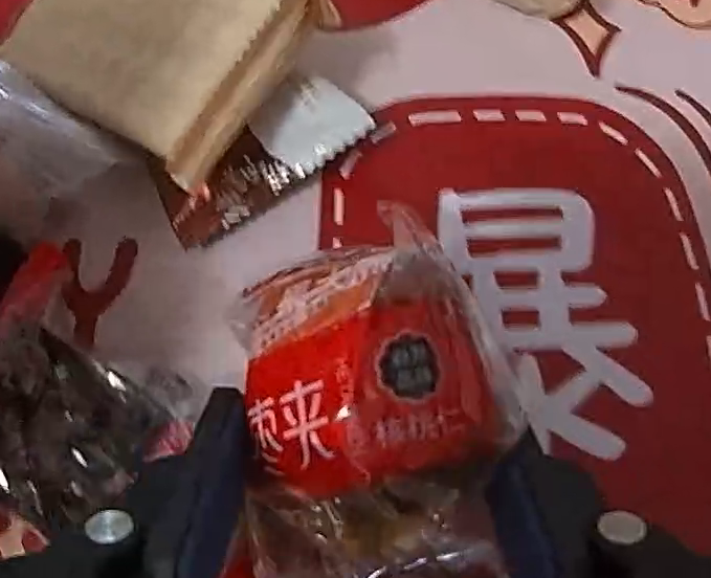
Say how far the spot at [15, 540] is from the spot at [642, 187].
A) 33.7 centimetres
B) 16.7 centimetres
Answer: B
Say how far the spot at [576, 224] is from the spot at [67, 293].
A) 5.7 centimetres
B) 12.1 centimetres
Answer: B
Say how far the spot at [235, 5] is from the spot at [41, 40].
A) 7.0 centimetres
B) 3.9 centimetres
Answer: A
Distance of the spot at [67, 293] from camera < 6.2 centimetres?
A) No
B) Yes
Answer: A
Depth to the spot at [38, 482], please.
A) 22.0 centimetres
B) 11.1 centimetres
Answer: B
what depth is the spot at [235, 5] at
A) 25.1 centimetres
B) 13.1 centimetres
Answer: B
